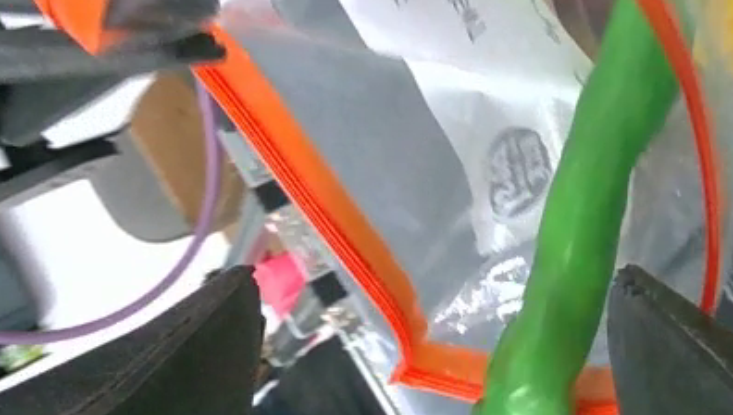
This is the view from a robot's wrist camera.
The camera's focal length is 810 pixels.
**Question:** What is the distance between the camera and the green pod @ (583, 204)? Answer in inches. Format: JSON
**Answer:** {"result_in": 6.2}

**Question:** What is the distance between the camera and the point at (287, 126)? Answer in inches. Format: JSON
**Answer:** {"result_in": 6.9}

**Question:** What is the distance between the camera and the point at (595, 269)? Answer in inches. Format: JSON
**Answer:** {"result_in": 6.2}

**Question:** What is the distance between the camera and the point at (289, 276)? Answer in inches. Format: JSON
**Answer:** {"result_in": 33.8}

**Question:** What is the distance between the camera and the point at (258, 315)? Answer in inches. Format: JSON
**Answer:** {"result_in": 5.8}

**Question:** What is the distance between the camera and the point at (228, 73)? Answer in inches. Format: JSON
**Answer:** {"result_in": 6.5}

